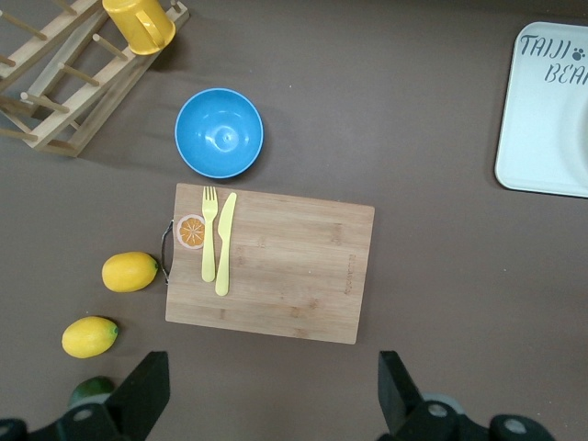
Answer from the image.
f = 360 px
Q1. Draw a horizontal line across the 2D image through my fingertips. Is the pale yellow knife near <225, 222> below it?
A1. No

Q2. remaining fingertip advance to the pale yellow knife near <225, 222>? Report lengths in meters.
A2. 0.424 meters

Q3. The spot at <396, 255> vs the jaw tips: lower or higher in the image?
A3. Higher

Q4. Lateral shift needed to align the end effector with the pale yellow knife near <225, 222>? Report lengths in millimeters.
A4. Left: 107 millimeters

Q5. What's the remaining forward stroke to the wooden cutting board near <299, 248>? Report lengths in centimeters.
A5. 42.4 centimeters

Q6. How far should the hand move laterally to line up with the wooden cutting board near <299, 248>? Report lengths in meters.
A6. Right: 0.013 meters

